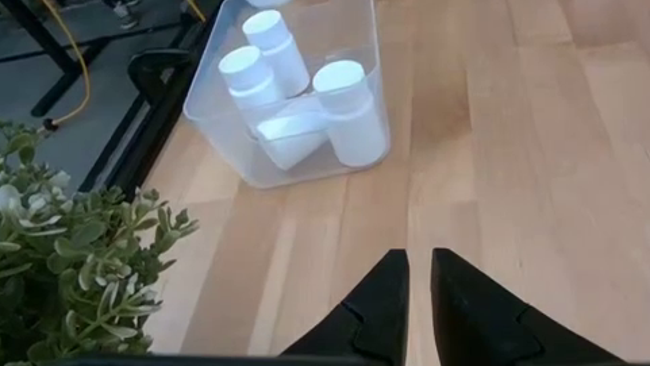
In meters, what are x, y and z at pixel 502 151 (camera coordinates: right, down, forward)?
(0.128, -0.022, 0.307)

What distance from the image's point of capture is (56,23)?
2982 millimetres

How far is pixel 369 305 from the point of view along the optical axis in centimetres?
7.2

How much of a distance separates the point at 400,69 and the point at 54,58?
2.94m

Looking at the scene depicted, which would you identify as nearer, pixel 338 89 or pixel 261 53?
pixel 338 89

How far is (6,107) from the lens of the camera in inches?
104.64

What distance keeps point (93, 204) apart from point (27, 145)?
0.131 ft

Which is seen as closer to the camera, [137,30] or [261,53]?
[261,53]

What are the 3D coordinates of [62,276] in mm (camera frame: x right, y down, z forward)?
(-69, 25, 121)

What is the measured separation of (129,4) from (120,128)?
1553 millimetres

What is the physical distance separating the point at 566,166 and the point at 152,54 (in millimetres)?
436

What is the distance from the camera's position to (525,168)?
291mm

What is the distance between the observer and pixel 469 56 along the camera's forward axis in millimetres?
394

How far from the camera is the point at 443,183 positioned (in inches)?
11.94

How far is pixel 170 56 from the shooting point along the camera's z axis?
1.634 feet

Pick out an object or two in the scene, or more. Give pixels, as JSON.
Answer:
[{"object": "basket", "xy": [364, 0]}]

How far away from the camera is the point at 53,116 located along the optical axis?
2.42 meters

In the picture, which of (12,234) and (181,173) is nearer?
(12,234)
